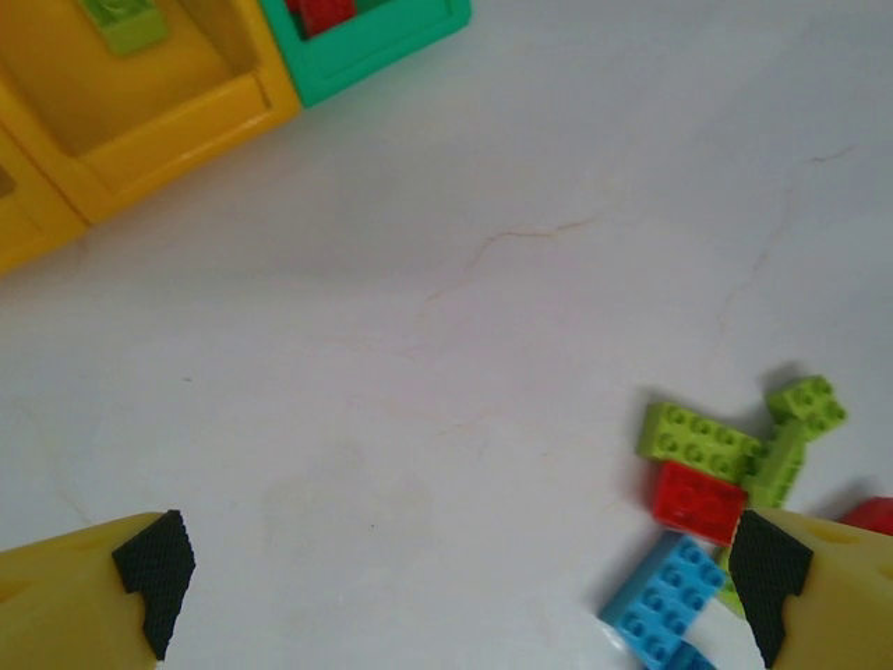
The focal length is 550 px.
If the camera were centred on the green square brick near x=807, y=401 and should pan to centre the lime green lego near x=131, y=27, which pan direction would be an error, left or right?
right
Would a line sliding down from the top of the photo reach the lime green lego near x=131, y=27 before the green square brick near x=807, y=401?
yes
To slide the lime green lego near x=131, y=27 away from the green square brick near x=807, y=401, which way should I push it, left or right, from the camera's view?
left
